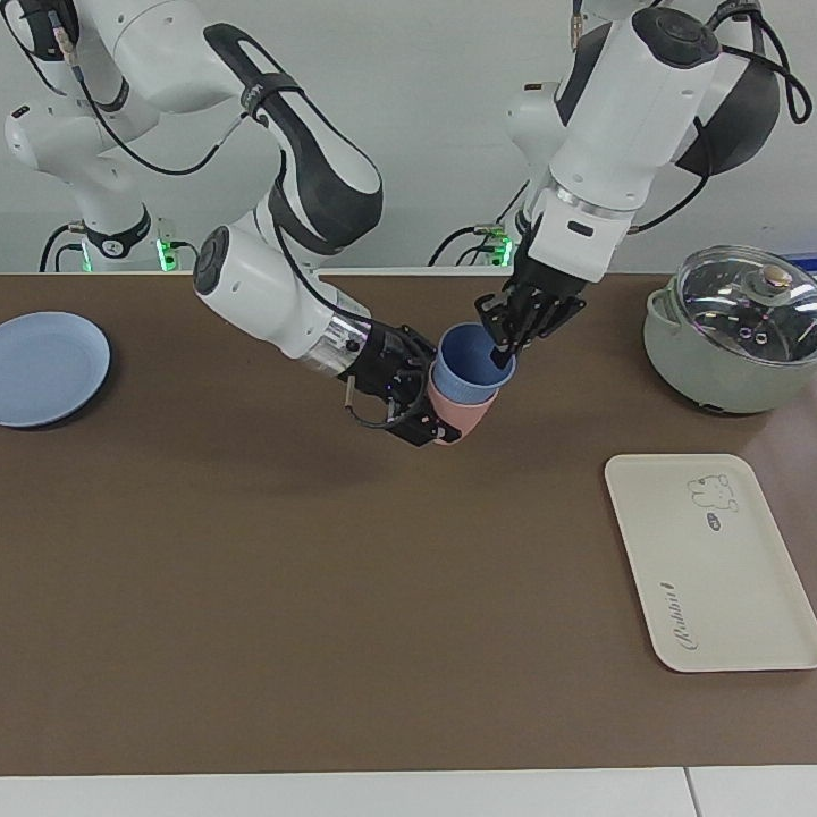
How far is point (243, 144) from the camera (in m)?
1.74
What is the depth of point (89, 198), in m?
1.21
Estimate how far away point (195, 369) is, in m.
1.11
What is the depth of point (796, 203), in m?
1.95
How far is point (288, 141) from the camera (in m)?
0.68
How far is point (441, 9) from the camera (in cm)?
149.1
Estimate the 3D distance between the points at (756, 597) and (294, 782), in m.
0.63
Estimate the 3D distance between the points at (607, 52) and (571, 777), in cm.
73.2
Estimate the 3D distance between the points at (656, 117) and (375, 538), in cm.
61.1
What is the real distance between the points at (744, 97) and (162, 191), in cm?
153.1
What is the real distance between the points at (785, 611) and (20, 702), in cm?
95.7
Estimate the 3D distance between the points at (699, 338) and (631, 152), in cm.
56.6
